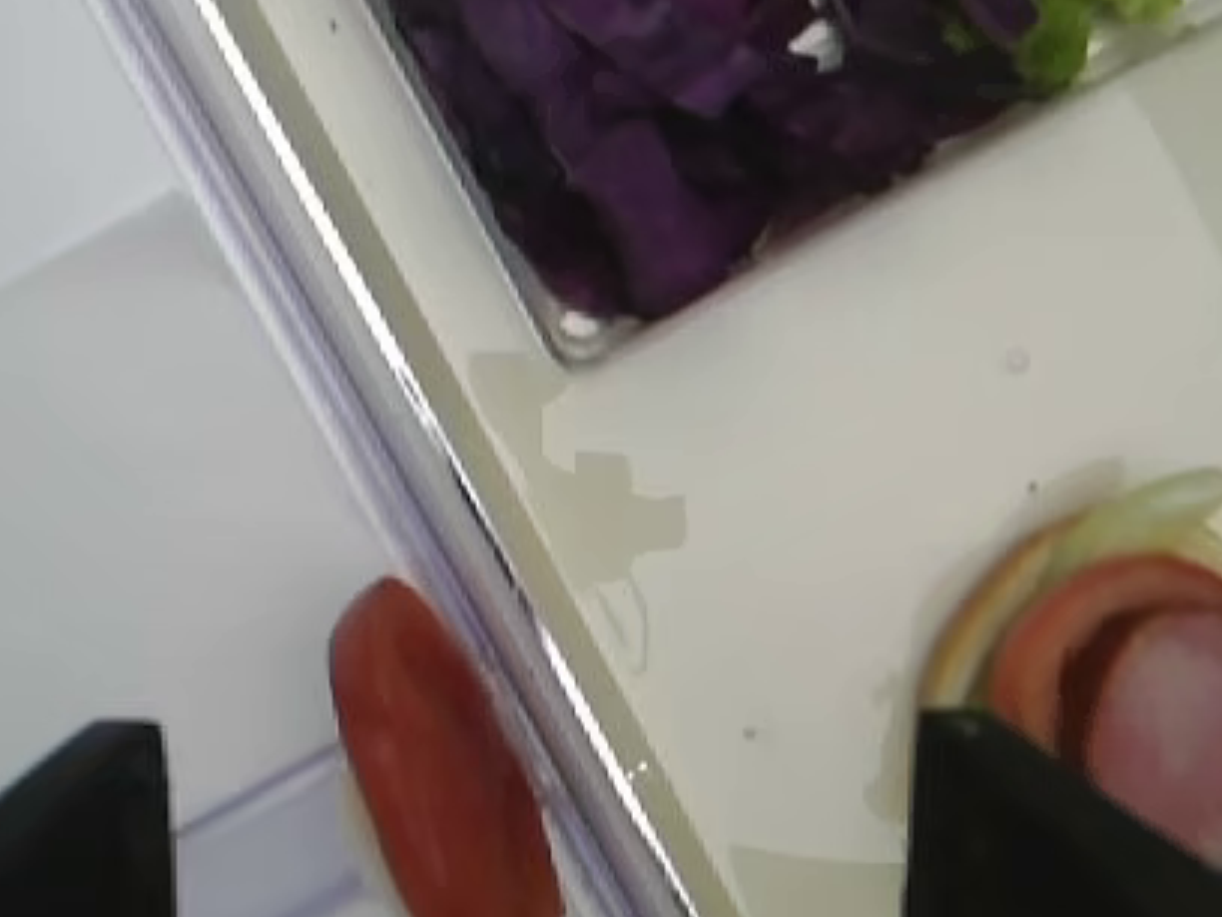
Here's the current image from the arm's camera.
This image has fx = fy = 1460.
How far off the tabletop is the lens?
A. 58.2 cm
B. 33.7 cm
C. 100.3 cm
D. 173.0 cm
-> B
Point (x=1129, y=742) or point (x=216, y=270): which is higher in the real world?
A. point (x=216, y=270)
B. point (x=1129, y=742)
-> B
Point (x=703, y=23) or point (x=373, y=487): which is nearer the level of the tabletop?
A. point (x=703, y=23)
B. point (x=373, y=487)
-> B
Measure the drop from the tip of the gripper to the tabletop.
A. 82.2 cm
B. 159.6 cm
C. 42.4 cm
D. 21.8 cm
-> D
